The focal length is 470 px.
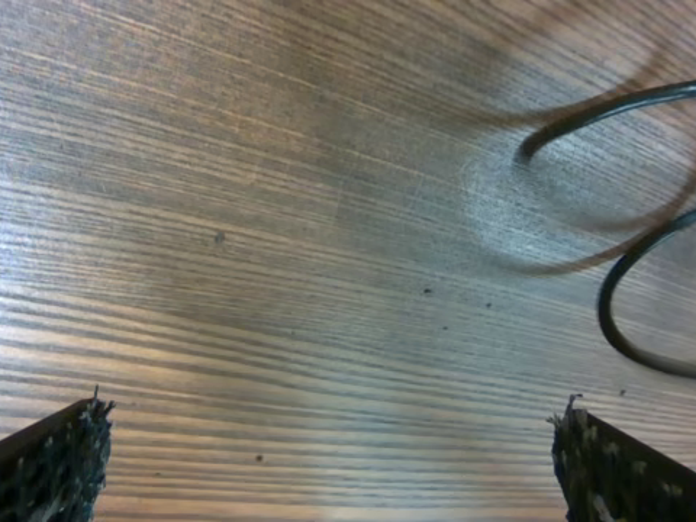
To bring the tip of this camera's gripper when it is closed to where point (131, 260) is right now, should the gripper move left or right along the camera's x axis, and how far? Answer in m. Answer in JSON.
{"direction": "left", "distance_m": 0.066}

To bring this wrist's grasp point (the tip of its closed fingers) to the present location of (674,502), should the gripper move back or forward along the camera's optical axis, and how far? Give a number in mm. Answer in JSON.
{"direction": "back", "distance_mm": 31}

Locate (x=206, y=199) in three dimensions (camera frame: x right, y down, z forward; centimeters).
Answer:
(-4.4, -1.9, 14.6)

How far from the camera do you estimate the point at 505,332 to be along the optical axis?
0.704ft

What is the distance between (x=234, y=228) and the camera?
0.153 metres

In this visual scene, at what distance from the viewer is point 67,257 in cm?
14.2

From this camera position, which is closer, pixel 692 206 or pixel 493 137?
pixel 493 137

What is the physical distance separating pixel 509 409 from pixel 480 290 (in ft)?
0.273

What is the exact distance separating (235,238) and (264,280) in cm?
1.9

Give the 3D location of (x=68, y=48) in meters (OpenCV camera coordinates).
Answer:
(-0.071, -0.054, 0.118)

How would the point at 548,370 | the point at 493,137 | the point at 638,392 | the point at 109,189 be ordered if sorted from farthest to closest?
1. the point at 638,392
2. the point at 548,370
3. the point at 493,137
4. the point at 109,189

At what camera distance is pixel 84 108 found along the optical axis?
4.93 inches

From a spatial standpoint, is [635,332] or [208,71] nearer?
[208,71]

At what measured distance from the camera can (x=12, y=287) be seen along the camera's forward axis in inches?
5.56

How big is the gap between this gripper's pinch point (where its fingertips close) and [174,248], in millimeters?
86

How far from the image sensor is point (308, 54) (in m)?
0.135

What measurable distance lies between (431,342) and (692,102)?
14.0 cm

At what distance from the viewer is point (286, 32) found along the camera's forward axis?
13.1cm

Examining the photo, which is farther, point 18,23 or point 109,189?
point 109,189

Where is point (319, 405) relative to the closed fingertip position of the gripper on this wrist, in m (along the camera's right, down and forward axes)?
(-0.010, 0.028, 0.107)

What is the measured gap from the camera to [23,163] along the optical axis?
12.7cm

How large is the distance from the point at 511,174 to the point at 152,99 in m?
0.124

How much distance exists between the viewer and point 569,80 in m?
0.164

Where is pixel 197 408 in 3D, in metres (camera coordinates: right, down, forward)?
(-0.059, 0.058, 0.184)

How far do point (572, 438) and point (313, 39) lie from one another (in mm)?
119

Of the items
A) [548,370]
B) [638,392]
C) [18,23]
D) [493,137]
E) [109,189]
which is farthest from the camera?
[638,392]

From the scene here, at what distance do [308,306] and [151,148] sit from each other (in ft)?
0.253
